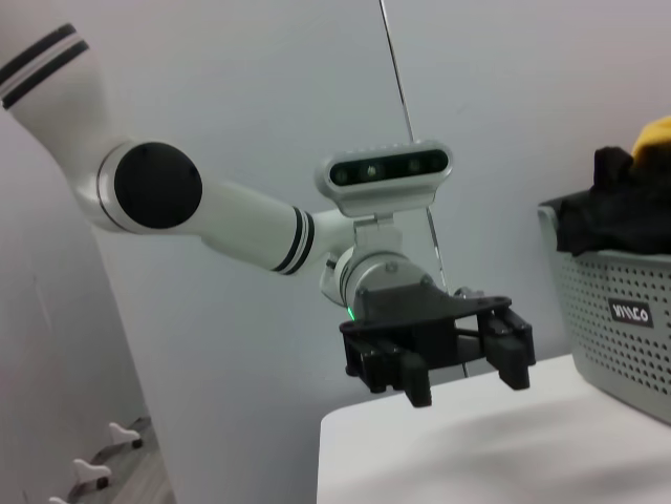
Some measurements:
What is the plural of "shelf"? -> Shelves
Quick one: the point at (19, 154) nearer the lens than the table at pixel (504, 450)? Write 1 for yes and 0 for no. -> 0
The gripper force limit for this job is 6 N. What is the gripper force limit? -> 6 N
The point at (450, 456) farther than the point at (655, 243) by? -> Something like 0.098 meters.
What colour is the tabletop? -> The tabletop is white.
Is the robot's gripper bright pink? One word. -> Black
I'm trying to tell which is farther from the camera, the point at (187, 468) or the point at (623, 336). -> The point at (187, 468) is deeper.
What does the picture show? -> A robot arm with a gripper and a camera module hangs over a table beside a basket filled with fabric.
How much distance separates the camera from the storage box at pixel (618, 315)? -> 0.551 meters from the camera.
